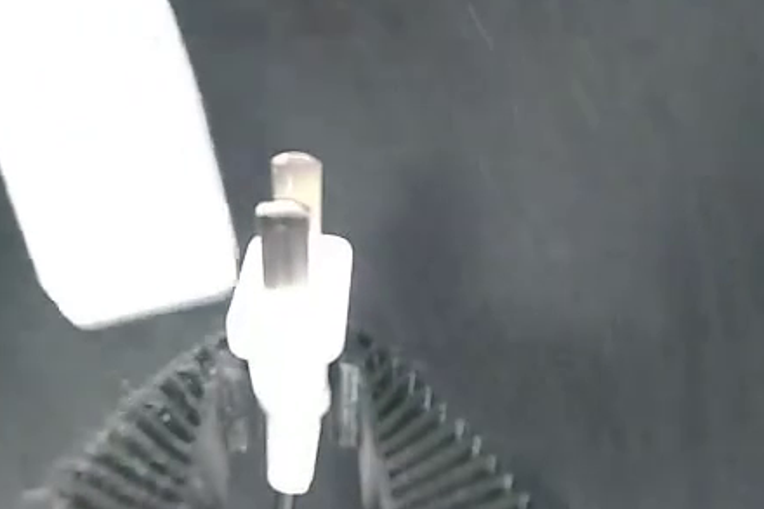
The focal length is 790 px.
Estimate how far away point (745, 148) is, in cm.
14.7
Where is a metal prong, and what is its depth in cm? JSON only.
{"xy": [283, 219], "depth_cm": 11.5}
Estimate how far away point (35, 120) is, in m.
0.14
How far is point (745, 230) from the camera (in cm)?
15.1
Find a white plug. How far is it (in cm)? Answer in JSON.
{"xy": [287, 318], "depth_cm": 11.8}
